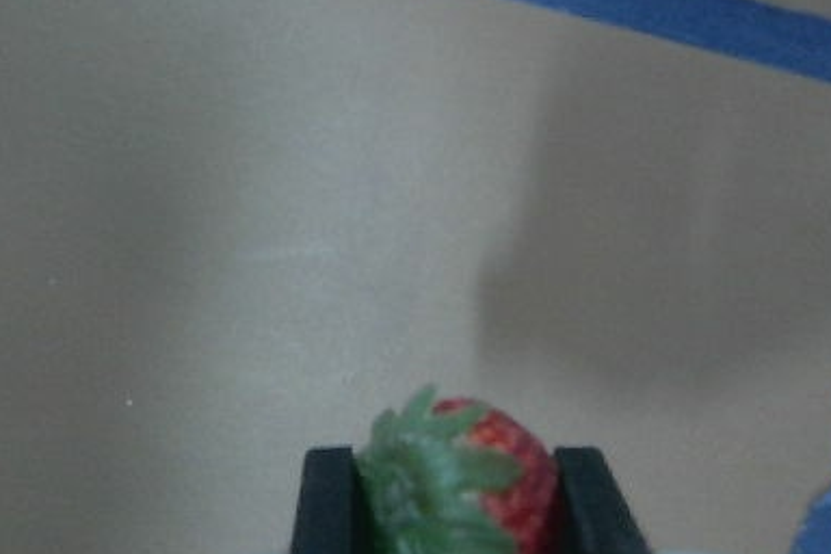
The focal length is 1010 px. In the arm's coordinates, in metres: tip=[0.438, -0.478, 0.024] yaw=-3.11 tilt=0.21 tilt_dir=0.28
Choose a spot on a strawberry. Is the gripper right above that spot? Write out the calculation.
Strawberry: at (457, 481)
Going straight down, the gripper lands at: (454, 511)
Gap right in the picture ≈ 0.004 m
Gap up in the picture ≈ 0.019 m
Picture right, in the arm's axes = (cos(yaw), sin(yaw)) = (cos(-3.11), sin(-3.11)) = (-1.000, -0.032)
Picture up, in the arm's axes = (-sin(yaw), cos(yaw)) = (0.032, -1.000)
Move = gap right * picture right + gap up * picture up = 0.004 * (-1.000, -0.032) + 0.019 * (0.032, -1.000) = (-0.003, -0.019) m
Goal = tip + move = (0.438, -0.478) + (-0.003, -0.019) = (0.435, -0.497) m
Length of the move = sqrt((-0.003)^2 + (-0.019)^2) = 0.019 m
Lined up (within 0.02 m)? 0.019 < 0.02, so yes
